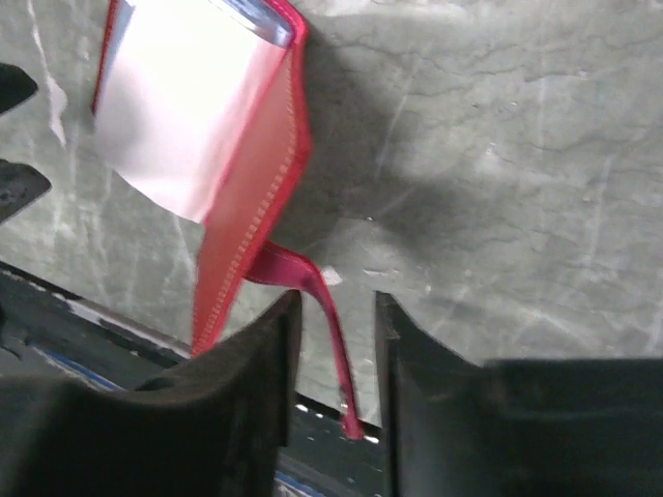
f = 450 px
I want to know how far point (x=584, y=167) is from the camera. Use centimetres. I'd say 12.7 centimeters.
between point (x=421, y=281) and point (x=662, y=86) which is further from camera The farther one is point (x=421, y=281).
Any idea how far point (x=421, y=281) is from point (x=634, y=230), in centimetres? Roughly 7.2 centimeters in a straight line.
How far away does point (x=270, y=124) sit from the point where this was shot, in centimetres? Close to 13.1 centimeters.
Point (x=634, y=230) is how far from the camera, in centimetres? Estimated at 12.6 centimeters.
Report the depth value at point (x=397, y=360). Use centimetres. 8.5 centimeters from the camera.
